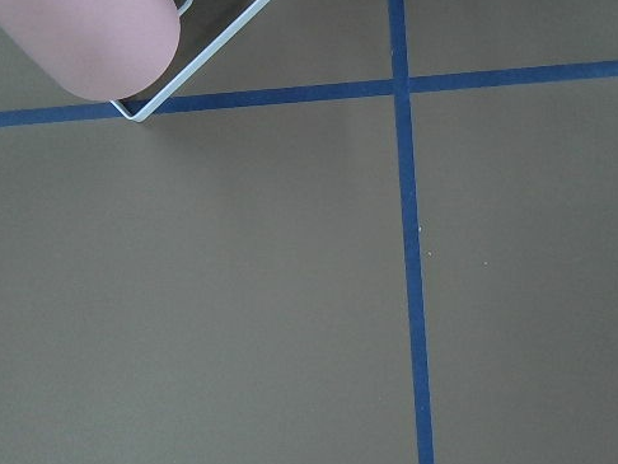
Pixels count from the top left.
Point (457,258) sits 37.1 centimeters from the camera.
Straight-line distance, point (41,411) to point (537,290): 33.2 centimeters.
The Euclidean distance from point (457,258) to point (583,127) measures 11.1 centimeters.
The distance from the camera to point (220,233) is 38.2 centimeters.
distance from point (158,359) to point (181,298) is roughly 4.3 centimeters
